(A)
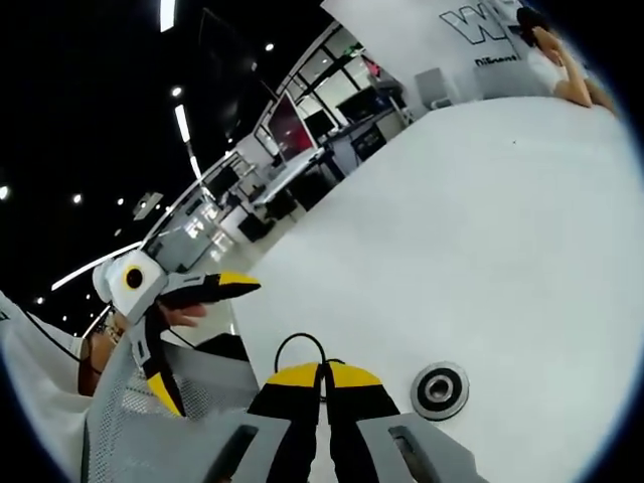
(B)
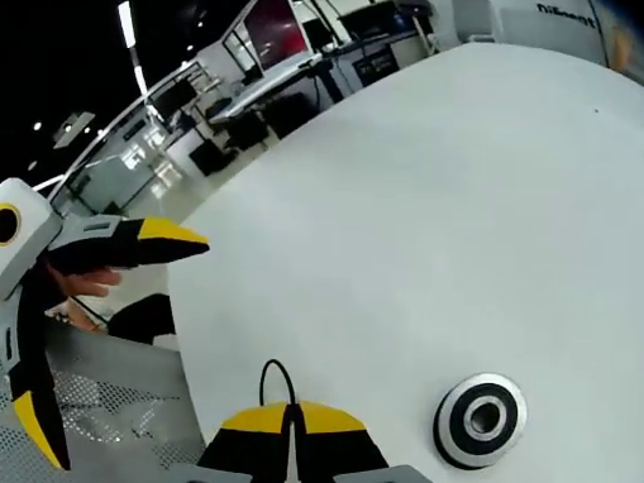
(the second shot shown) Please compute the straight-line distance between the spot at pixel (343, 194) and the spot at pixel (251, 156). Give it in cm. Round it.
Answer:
approx 310 cm
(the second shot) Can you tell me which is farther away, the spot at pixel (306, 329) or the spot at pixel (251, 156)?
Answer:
The spot at pixel (251, 156), it's more distant.
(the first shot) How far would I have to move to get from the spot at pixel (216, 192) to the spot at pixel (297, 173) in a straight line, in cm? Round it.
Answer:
Approximately 311 cm.
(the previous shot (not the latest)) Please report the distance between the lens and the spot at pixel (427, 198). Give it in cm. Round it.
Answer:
Somewhere near 30 cm.
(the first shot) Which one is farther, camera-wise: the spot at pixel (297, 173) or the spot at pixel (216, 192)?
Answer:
The spot at pixel (216, 192).
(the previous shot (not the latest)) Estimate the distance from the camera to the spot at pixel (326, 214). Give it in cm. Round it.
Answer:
Close to 50 cm.
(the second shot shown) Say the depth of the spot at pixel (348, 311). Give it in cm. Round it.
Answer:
Estimated at 17 cm.
